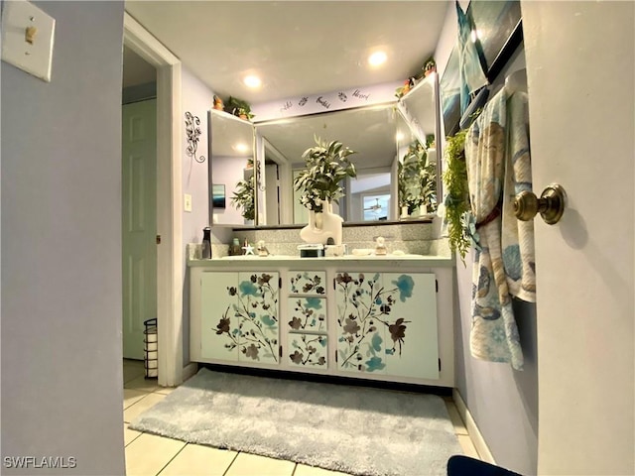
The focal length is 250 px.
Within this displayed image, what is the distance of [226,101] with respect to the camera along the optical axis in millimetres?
2135

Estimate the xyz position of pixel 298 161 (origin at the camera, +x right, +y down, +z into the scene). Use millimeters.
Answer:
(-164, -654, 2107)

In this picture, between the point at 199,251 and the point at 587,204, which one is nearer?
the point at 587,204

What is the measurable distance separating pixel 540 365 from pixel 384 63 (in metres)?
1.94

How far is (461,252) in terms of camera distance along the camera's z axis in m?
0.84

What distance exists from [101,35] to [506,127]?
3.07ft

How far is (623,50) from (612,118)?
0.22ft

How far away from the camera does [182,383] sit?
64.2 inches

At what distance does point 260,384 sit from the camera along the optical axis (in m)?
1.59

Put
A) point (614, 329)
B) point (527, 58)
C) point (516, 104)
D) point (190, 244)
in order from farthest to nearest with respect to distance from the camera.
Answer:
1. point (190, 244)
2. point (516, 104)
3. point (527, 58)
4. point (614, 329)

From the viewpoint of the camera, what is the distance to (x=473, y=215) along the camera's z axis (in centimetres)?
73

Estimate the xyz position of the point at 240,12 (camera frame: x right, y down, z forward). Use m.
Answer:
(-0.42, -1.23, 1.35)

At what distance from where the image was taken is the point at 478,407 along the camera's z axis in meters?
1.05

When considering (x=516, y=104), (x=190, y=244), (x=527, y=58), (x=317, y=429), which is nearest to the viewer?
(x=527, y=58)

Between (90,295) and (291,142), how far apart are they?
191 cm

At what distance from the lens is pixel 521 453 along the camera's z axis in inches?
28.3

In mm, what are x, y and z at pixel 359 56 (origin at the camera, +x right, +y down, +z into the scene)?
(282, -1216, 1655)

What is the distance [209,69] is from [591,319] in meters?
2.29

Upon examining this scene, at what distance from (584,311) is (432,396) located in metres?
1.40

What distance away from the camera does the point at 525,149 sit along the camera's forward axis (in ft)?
1.87

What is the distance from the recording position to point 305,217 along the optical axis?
2088 mm

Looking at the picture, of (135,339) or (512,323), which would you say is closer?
(512,323)
